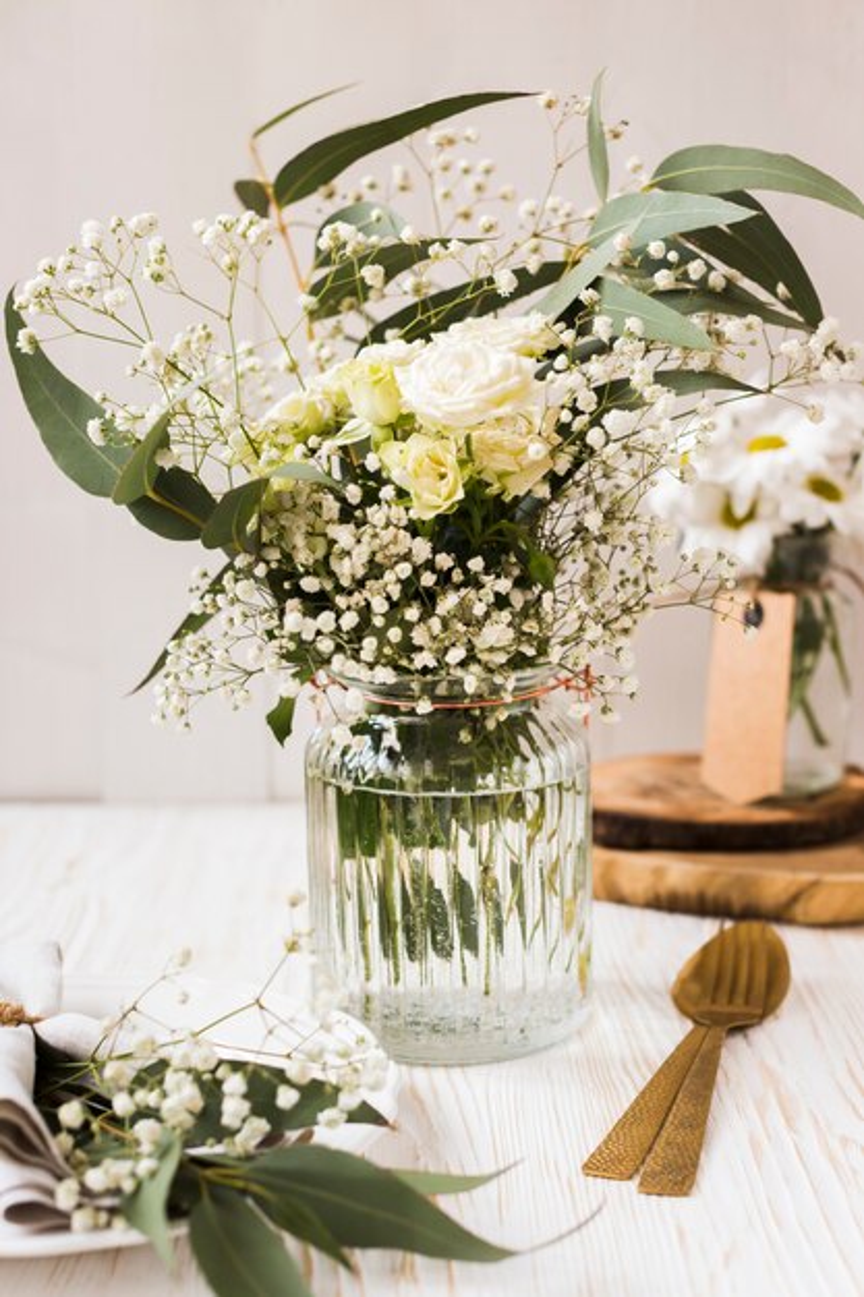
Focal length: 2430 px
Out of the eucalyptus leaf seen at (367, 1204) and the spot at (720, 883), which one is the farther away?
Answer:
The spot at (720, 883)
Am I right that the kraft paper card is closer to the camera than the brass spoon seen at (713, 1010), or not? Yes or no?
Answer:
No
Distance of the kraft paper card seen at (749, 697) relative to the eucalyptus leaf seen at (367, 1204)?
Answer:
479 millimeters
